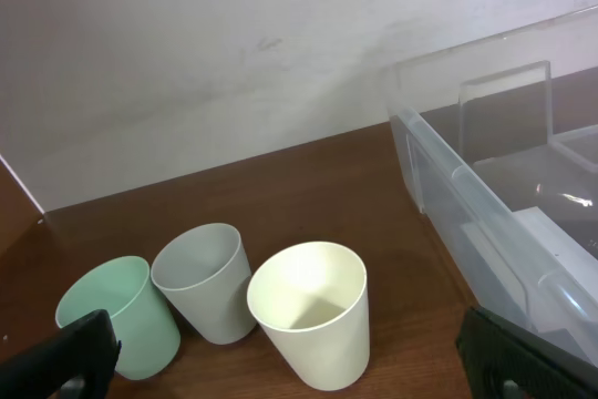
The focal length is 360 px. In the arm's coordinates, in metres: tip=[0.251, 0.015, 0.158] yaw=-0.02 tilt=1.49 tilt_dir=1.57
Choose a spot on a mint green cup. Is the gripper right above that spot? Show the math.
Mint green cup: at (114, 288)
Spot straight below the gripper: below the picture
Offset right in the picture: about -0.196 m
Offset up in the picture: about 0.172 m
Picture right, in the arm's axes = (cos(yaw), sin(yaw)) = (cos(-0.02), sin(-0.02)) = (1.000, -0.020)
Picture up, in the arm's axes = (-sin(yaw), cos(yaw)) = (0.020, 1.000)
Move = offset right * picture right + offset up * picture up = -0.196 * (1.000, -0.020) + 0.172 * (0.020, 1.000) = (-0.193, 0.176) m
Target = tip + move = (0.251, 0.015) + (-0.193, 0.176) = (0.058, 0.191) m
Distance to move = sqrt((-0.193)^2 + 0.176^2) = 0.261 m
Lined up (within 0.02 m)? 0.261 >= 0.02, so no
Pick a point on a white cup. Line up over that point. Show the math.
White cup: at (199, 265)
Spot straight below the gripper: below the picture
Offset right in the picture: about -0.119 m
Offset up in the picture: about 0.189 m
Picture right, in the arm's axes = (cos(yaw), sin(yaw)) = (cos(-0.02), sin(-0.02)) = (1.000, -0.020)
Picture up, in the arm's axes = (-sin(yaw), cos(yaw)) = (0.020, 1.000)
Move = offset right * picture right + offset up * picture up = -0.119 * (1.000, -0.020) + 0.189 * (0.020, 1.000) = (-0.115, 0.191) m
Target = tip + move = (0.251, 0.015) + (-0.115, 0.191) = (0.136, 0.206) m
Distance to move = sqrt((-0.115)^2 + 0.191^2) = 0.223 m
Lined up before moving (within 0.02 m)? 0.223 >= 0.02, so no
